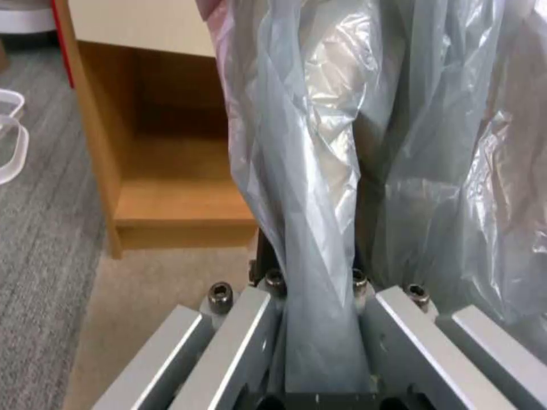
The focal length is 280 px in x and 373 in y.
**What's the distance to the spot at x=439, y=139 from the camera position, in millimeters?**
128 millimetres

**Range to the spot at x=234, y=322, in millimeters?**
82 millimetres

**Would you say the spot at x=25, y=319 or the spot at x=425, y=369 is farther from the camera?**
the spot at x=25, y=319

